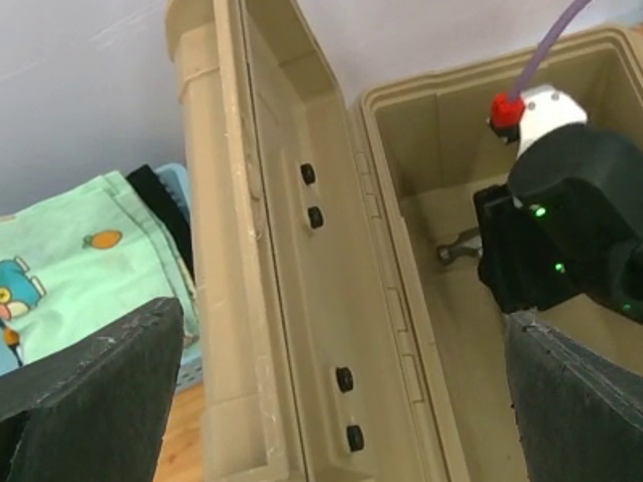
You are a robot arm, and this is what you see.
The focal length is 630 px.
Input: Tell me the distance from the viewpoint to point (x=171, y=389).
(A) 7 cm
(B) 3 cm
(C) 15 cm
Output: C
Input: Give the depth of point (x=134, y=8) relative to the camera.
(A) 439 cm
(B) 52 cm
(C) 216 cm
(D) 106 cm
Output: B
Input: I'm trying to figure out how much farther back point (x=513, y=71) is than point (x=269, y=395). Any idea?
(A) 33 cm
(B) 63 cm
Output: A
